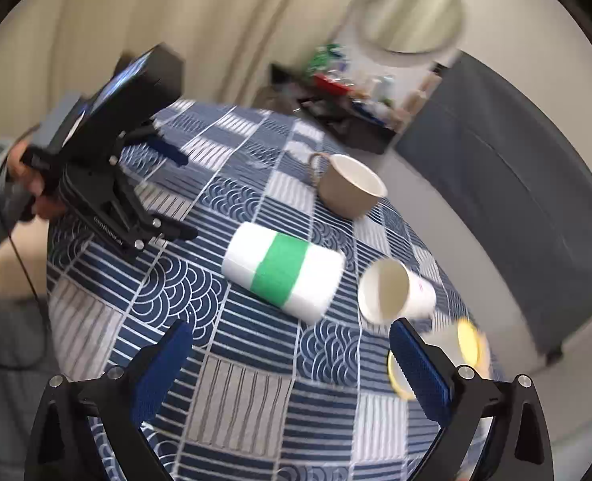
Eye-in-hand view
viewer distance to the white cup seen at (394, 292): 10.0 inches
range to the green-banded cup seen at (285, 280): 8.1 inches
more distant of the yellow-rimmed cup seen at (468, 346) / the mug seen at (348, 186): the mug
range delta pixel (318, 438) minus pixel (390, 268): -4.1 inches
